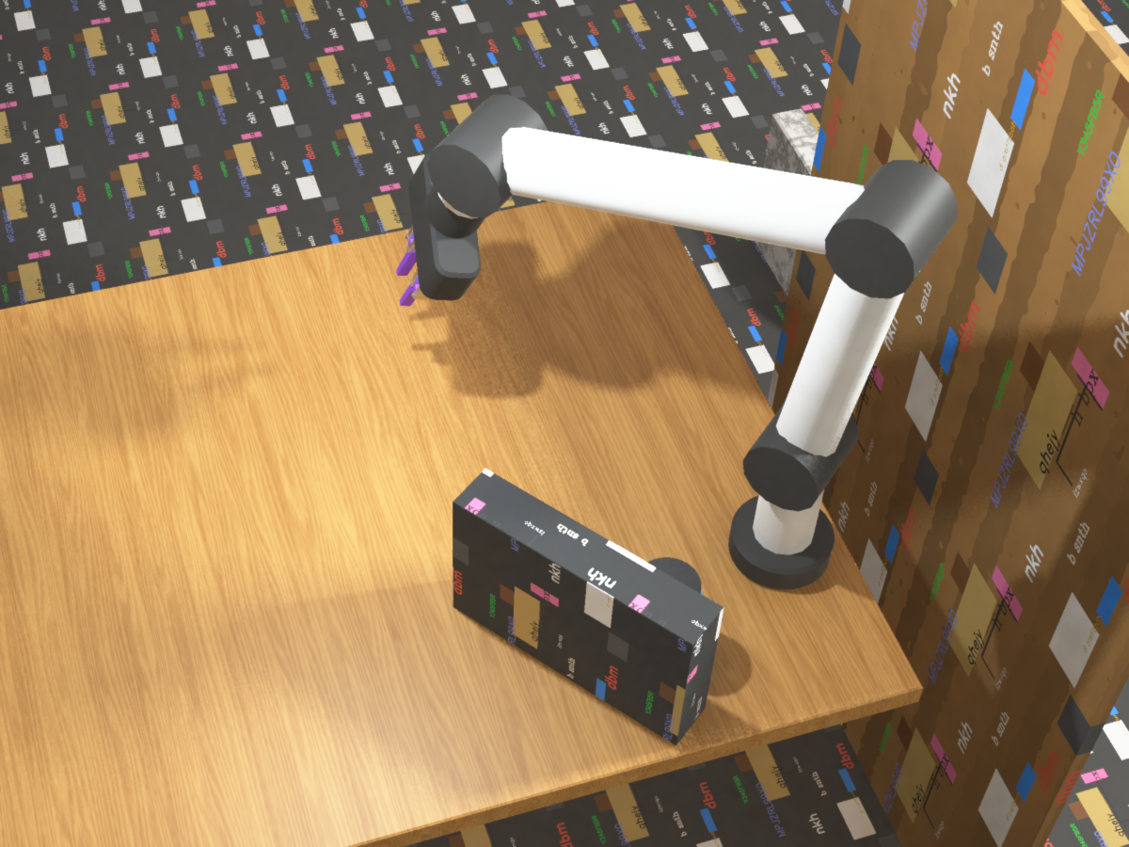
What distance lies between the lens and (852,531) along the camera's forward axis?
2.619 meters

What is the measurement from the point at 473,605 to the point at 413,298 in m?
0.361

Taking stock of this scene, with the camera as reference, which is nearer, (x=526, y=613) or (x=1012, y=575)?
(x=526, y=613)

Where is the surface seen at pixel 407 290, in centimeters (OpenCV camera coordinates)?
(-17.3, -14.7, 201.7)

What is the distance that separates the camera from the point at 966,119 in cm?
203.7

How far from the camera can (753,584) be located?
195.8 cm

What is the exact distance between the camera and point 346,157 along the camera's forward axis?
3654 millimetres

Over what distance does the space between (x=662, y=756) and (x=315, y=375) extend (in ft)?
2.066

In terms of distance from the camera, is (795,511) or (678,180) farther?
(795,511)

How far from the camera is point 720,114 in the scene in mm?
3792

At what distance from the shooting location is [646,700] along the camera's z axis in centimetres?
180.2

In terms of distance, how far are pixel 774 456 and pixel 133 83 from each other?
2.365 metres

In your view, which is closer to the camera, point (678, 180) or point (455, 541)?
point (678, 180)

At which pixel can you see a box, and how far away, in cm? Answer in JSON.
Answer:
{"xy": [583, 605], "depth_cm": 176.1}

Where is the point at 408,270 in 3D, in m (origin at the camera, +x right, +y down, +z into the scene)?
(-0.174, -0.171, 2.048)

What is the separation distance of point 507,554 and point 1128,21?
2.817 m

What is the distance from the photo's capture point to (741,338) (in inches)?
132.78

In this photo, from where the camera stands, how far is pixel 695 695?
5.876 feet
